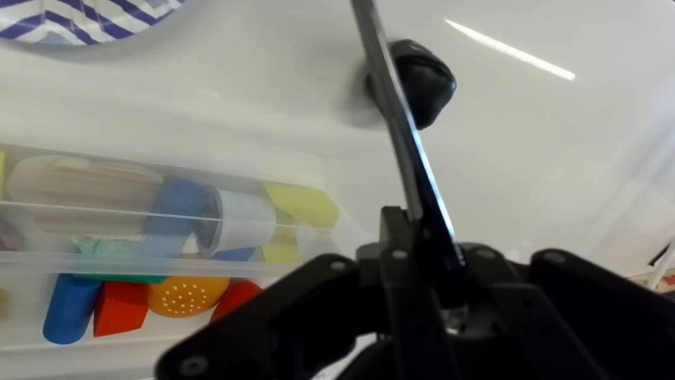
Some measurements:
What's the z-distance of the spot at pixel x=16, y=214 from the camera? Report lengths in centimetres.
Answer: 25.8
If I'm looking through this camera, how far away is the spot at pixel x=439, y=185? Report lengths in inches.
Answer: 16.6
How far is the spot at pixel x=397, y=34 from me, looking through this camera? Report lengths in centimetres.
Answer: 29.2
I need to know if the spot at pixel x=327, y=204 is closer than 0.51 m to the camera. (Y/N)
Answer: Y
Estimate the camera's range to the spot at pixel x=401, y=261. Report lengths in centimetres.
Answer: 12.6
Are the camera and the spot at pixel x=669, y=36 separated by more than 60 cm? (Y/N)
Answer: N
